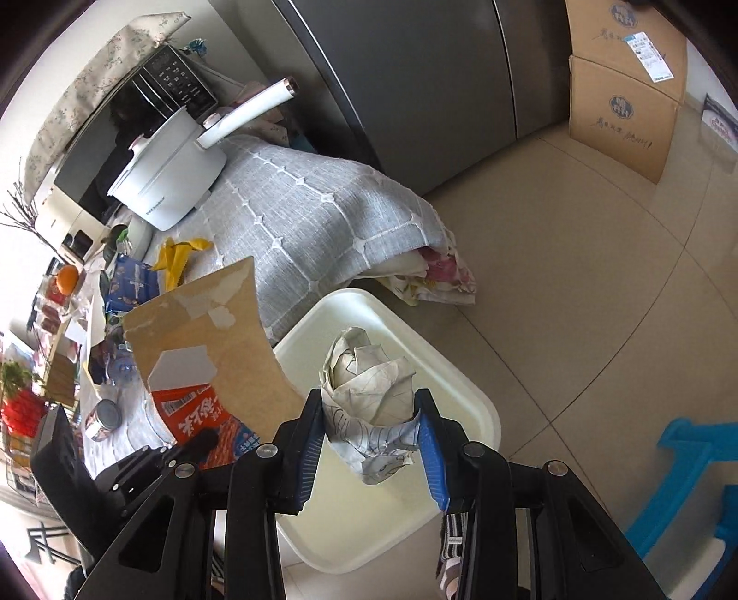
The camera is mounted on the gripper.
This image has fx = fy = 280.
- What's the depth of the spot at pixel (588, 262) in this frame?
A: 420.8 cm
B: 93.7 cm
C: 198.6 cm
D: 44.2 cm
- D
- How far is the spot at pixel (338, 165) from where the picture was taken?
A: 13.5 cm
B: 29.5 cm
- B
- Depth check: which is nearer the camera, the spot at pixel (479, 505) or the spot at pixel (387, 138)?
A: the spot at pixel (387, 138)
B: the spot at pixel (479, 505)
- B
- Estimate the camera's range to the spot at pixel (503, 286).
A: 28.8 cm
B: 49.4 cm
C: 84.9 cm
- B
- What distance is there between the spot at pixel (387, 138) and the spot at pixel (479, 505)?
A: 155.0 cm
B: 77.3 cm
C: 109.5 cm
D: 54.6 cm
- D
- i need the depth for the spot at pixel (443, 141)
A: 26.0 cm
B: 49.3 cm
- B
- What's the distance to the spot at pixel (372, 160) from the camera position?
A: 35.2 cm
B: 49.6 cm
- B
